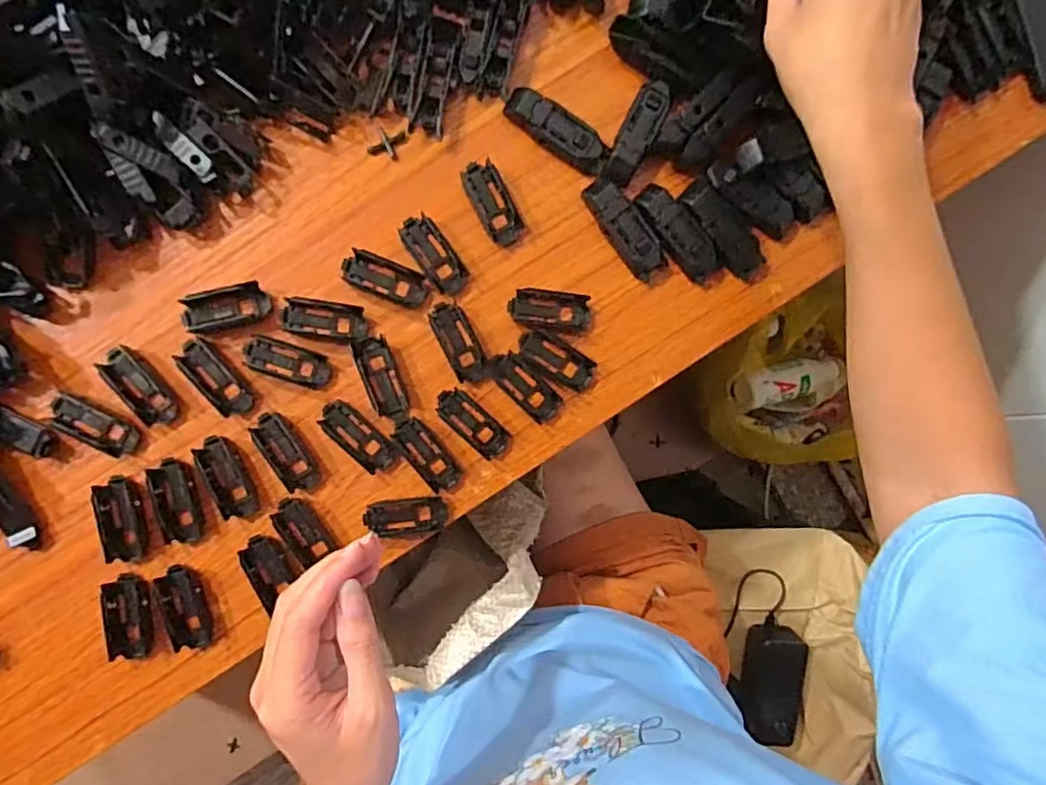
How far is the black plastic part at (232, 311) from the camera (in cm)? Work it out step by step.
Endpoints: (182, 319), (272, 298)
Physical span ≈ 5.5 cm
Apparent span = √((272 − 182)² + (319 − 298)²) = 92 px
Focal length ≈ 620 px
Distance from the camera = focal length × physical span ÷ apparent span = 620 × 5.5 ÷ 92 = 37.1 cm
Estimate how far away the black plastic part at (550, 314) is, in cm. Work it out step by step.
Endpoints: (507, 305), (592, 317)
Physical span ≈ 5.3 cm
Apparent span = √((592 − 507)² + (317 − 305)²) = 86 px
Distance from the camera = focal length × physical span ÷ apparent span = 620 × 5.3 ÷ 86 = 38.2 cm
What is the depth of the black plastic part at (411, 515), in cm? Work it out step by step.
Endpoints: (363, 522), (449, 513)
Physical span ≈ 5.4 cm
Apparent span = √((449 − 363)² + (522 − 513)²) = 86 px
Distance from the camera = focal length × physical span ÷ apparent span = 620 × 5.4 ÷ 86 = 38.9 cm
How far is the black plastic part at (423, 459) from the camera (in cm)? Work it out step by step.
Endpoints: (400, 421), (455, 487)
Physical span ≈ 5.4 cm
Apparent span = √((455 − 400)² + (487 − 421)²) = 86 px
Distance from the camera = focal length × physical span ÷ apparent span = 620 × 5.4 ÷ 86 = 38.9 cm
